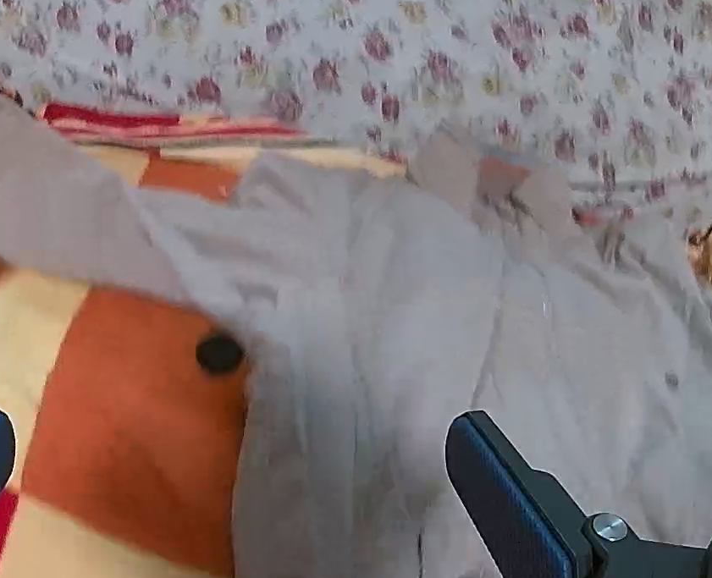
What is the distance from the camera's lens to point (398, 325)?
11.37 inches

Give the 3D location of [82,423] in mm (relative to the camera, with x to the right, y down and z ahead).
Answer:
(-133, 69, 228)

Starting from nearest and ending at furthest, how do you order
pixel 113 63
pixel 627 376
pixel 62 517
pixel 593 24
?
pixel 62 517, pixel 627 376, pixel 113 63, pixel 593 24

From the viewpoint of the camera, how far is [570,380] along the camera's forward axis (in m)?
0.33

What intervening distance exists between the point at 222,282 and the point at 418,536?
163mm

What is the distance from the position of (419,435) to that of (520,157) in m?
0.35

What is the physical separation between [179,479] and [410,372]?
12.8 centimetres

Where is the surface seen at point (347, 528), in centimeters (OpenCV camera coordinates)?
(0.1, 10.0, 20.5)

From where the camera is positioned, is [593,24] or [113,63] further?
[593,24]

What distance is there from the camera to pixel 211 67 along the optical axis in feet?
1.46

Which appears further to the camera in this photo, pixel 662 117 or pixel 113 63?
pixel 662 117

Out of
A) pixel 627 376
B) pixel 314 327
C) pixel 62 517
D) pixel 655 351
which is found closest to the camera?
pixel 62 517

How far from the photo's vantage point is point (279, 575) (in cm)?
19.1

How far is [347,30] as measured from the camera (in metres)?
0.46

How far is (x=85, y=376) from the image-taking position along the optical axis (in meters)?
0.25

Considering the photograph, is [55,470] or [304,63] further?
[304,63]

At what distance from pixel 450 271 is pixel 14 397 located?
0.27 m

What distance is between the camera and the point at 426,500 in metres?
0.24

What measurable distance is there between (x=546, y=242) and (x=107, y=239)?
0.36 m

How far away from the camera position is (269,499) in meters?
0.21

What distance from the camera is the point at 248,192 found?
1.212ft

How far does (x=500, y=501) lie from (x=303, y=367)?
0.545ft

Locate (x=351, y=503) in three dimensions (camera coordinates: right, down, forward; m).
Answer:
(0.002, 0.092, 0.213)
